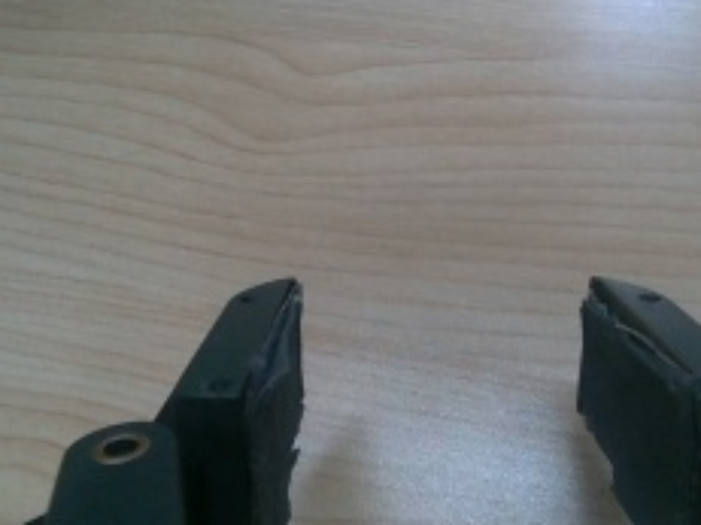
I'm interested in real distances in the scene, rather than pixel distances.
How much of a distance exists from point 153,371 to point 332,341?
3.7 centimetres

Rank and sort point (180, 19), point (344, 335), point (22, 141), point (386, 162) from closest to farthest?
1. point (344, 335)
2. point (386, 162)
3. point (22, 141)
4. point (180, 19)

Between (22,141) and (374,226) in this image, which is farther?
(22,141)

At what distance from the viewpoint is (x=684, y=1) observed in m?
0.172

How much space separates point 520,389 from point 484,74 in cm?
8.7

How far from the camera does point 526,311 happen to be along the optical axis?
128mm

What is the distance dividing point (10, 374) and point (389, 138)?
0.099 m

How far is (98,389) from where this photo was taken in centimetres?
13.4

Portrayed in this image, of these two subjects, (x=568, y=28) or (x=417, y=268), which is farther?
(x=568, y=28)

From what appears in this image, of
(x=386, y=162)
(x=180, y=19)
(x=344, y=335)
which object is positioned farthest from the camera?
(x=180, y=19)

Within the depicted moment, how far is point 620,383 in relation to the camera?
8.3cm

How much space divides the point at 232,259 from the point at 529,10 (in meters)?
0.107

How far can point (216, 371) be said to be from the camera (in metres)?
0.074

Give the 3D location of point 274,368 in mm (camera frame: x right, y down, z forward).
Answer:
(-9, 13, 80)

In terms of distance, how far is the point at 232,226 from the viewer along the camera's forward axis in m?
0.153

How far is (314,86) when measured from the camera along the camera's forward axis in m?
0.177

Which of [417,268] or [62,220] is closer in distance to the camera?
[417,268]

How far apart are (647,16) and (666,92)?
0.029m

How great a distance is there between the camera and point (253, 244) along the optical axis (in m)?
0.149

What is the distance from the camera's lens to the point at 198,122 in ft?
0.576

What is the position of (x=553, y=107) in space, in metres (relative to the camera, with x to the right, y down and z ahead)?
(0.049, -0.037, 0.158)

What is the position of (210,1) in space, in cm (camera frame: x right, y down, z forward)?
(-4.2, -8.0, 20.7)

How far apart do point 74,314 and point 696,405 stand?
0.125 meters
